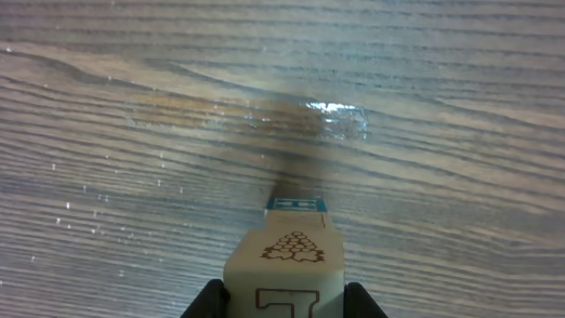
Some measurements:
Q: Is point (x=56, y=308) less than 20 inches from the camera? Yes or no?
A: Yes
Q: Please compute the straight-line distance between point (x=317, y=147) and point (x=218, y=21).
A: approx 3.3 inches
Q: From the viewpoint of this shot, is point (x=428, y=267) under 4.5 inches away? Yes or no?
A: No
